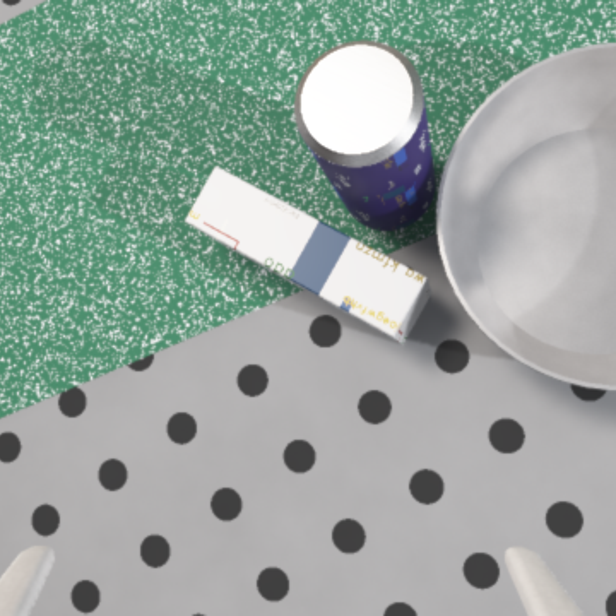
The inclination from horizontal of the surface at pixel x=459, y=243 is 68 deg.
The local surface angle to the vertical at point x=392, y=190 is 0 deg.
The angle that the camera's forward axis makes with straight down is 13 deg.
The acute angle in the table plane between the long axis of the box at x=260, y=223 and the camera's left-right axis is 30 deg.
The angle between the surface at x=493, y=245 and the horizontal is 0 deg.
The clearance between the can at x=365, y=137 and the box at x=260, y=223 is 1.5 cm.
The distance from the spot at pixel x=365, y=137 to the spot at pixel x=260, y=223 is 10.1 cm.
